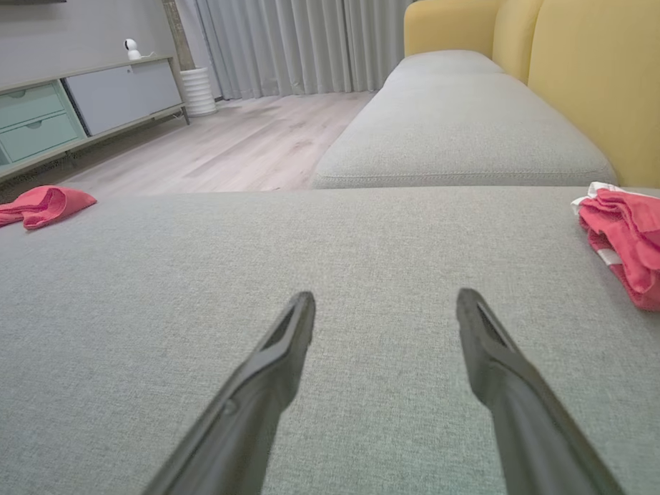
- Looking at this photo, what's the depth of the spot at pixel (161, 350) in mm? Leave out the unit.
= 256
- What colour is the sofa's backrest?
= Yellow.
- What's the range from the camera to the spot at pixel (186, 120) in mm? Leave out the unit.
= 3036
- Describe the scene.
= A gripper's two dark fingers reach over a grey upholstered seat, with folded or crumpled reddish-pink cloth on the left and right. Beyond it are more grey seating with a yellow backrest, a wooden floor and grey curtains. A low cabinet and a white plant pot stand at the left.
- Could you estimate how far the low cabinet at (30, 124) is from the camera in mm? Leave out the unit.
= 1951
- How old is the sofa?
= Can't tell from the photo.
